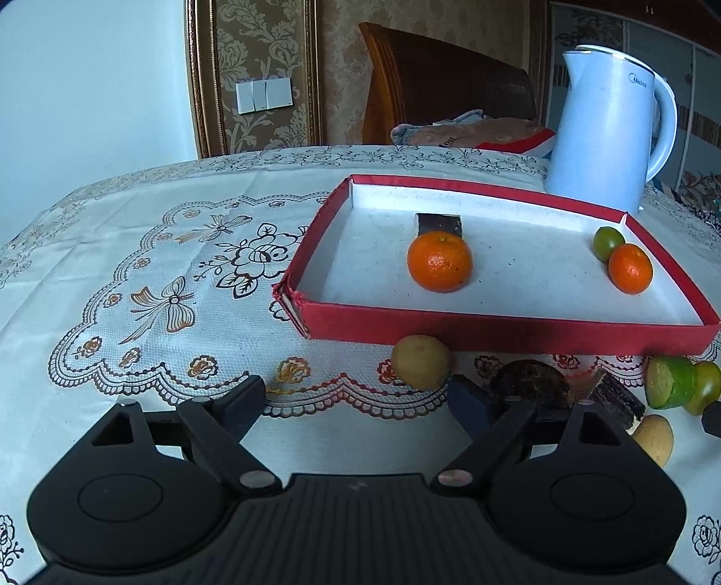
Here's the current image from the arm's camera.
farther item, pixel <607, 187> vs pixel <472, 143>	pixel <472, 143>
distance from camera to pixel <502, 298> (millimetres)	215
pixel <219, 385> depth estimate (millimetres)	161
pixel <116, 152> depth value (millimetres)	635
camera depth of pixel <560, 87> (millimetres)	2494
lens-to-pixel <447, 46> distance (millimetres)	1184
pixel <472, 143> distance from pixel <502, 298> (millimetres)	1020
